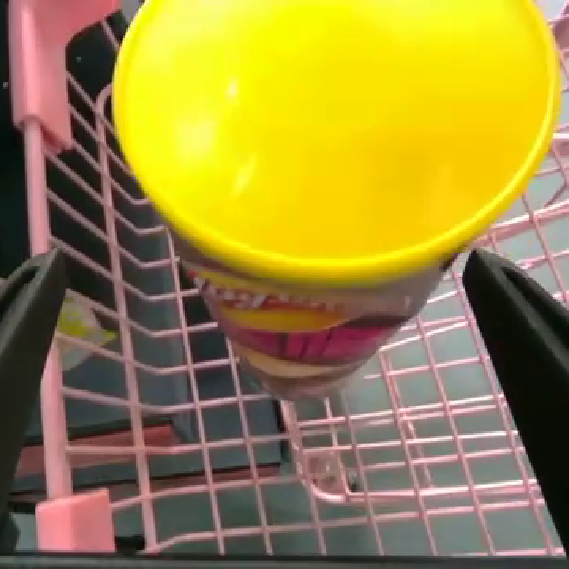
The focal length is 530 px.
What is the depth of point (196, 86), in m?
0.094
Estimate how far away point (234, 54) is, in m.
0.095
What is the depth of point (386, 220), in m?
0.085
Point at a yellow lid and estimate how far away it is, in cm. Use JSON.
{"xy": [335, 124], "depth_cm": 9.0}
